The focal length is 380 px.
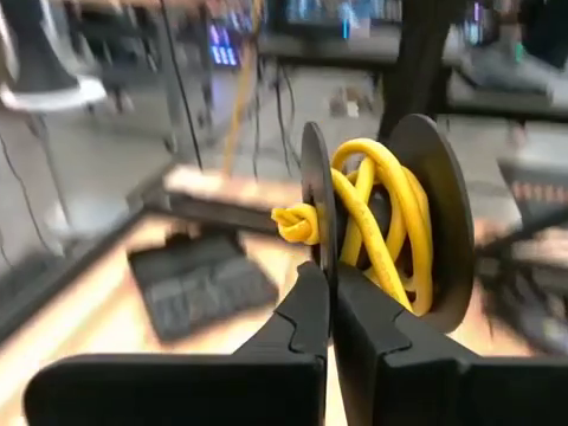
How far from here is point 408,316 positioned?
73mm

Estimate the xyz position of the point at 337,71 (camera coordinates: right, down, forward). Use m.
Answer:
(0.119, -0.312, 0.845)

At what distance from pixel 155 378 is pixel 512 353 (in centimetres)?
52.6

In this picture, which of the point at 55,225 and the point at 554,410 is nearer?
the point at 554,410

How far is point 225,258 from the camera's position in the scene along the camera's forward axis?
55.9 centimetres

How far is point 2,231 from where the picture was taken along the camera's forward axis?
196.9 centimetres

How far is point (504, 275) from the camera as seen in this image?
1.746 ft

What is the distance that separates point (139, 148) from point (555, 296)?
2952mm

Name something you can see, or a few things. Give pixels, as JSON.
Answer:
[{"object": "yellow cord", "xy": [381, 219]}]

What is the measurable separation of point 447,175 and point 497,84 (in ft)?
2.92

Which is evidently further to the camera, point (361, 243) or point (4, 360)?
point (4, 360)

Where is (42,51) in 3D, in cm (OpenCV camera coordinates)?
(-100.0, -66.8, 158.5)

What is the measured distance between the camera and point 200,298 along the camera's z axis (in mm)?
483

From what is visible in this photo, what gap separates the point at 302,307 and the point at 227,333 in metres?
0.41

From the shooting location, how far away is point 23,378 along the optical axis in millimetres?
398

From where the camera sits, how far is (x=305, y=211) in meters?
0.12

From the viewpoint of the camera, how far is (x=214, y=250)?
577mm

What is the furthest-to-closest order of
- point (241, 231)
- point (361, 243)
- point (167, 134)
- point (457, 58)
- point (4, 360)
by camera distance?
point (167, 134), point (457, 58), point (241, 231), point (4, 360), point (361, 243)
